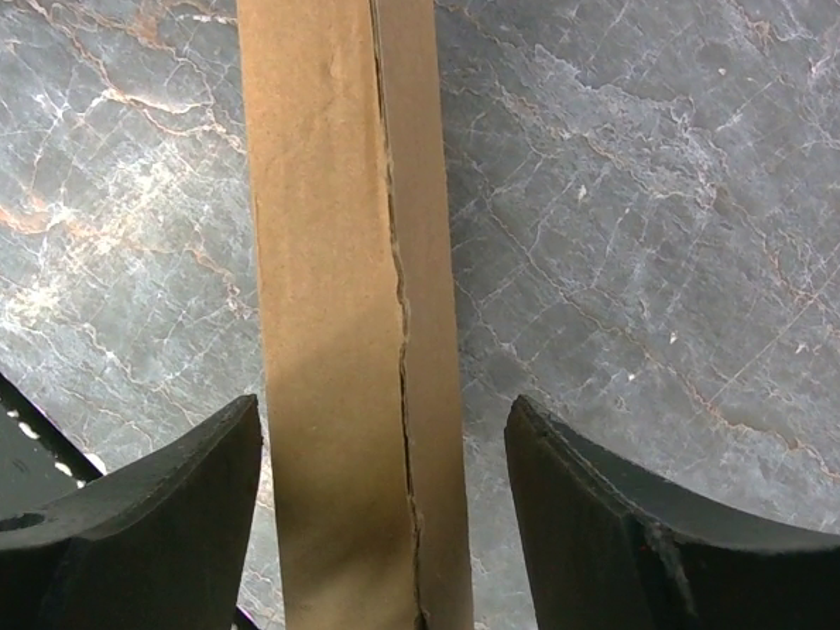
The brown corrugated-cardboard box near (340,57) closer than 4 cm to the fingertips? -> no
